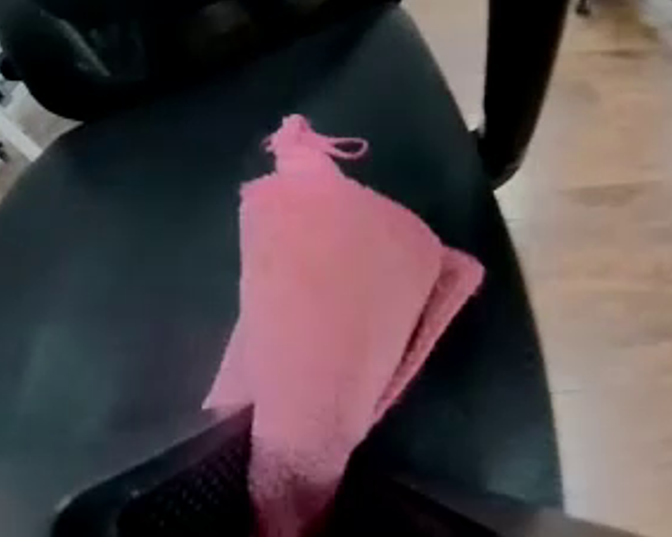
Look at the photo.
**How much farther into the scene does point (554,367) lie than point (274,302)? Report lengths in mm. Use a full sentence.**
Point (554,367) is farther from the camera than point (274,302) by 422 millimeters.

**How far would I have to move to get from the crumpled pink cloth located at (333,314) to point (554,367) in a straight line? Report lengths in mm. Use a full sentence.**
Between the crumpled pink cloth located at (333,314) and point (554,367), the distance is 565 millimeters.

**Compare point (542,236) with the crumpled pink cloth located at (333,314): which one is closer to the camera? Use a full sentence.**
When point (542,236) and the crumpled pink cloth located at (333,314) are compared by distance to the camera, the closer is the crumpled pink cloth located at (333,314).

